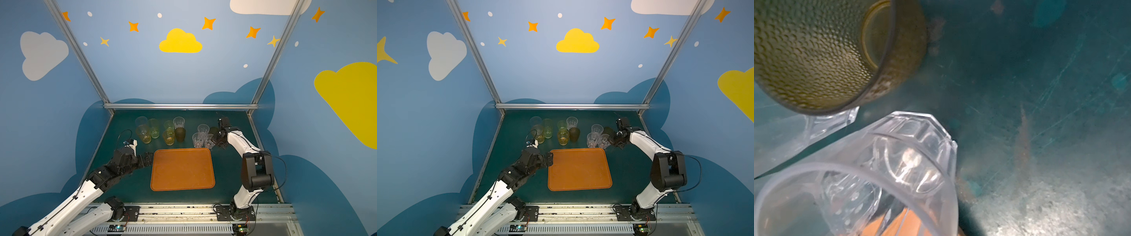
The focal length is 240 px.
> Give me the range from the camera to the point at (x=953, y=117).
6.5 inches
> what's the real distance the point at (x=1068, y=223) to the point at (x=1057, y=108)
2.8 inches
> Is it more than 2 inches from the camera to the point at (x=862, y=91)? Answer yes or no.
yes
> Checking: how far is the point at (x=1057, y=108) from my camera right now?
5.6 inches
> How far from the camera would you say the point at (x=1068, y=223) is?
6.0 inches
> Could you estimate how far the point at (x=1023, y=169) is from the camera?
6.2 inches
